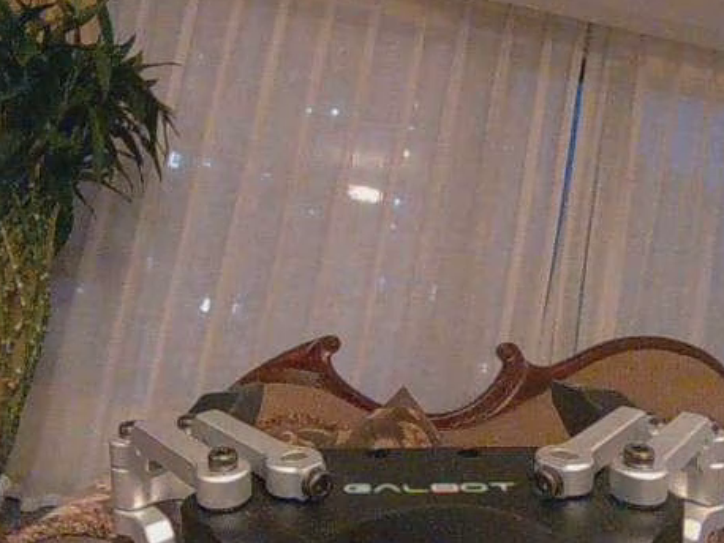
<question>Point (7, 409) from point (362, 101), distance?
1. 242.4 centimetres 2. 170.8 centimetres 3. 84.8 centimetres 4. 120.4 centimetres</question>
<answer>2</answer>
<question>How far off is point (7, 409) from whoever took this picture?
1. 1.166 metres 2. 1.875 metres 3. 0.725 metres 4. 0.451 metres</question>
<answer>2</answer>
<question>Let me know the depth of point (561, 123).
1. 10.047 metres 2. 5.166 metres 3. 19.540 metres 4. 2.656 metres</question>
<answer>4</answer>
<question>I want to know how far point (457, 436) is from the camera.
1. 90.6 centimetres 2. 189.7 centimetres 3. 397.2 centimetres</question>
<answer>2</answer>
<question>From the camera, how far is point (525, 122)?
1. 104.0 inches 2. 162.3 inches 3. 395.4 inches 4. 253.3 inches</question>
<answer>1</answer>
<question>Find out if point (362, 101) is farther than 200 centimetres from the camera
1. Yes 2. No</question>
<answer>1</answer>
